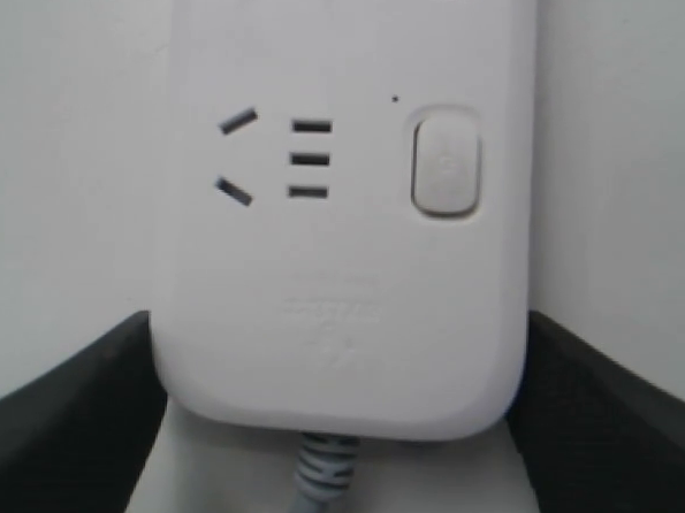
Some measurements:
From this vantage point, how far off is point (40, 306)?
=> 13.6 cm
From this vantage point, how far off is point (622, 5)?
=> 12.7 cm
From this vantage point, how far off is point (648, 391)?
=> 8.6 cm
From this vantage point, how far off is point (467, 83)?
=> 10.3 cm
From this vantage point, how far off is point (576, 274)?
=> 12.8 cm
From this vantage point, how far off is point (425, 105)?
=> 10.3 cm
